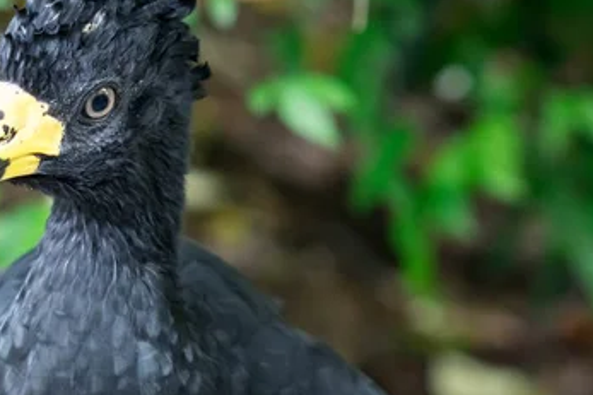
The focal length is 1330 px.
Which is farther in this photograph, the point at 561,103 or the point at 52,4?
the point at 561,103

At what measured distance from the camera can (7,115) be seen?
1.59 meters

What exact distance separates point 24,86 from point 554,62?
193 centimetres

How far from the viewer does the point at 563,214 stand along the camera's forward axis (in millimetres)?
3270

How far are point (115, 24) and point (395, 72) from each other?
1670mm

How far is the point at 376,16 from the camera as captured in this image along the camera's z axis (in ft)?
10.1

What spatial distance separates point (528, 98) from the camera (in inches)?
126

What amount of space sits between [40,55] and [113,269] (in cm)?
33

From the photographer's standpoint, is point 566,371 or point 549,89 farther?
point 566,371

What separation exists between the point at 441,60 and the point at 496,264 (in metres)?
0.81

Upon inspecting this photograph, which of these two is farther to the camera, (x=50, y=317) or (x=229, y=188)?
(x=229, y=188)

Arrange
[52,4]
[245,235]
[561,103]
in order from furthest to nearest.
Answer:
1. [245,235]
2. [561,103]
3. [52,4]

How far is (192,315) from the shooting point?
187 cm

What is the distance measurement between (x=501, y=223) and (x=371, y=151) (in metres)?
1.05

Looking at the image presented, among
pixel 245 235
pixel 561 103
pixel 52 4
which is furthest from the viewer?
pixel 245 235

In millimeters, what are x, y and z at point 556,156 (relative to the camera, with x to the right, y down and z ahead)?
(635, -100, 3266)

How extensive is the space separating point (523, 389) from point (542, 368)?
14 centimetres

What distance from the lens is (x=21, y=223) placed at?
8.47 feet

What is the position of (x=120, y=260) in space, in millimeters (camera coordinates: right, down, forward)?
(-238, 85, 1785)

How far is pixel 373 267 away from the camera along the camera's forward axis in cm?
441

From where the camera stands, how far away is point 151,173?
1782 millimetres

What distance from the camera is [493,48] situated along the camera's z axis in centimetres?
324

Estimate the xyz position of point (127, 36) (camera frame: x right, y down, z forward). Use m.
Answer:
(-0.21, -0.20, 1.66)
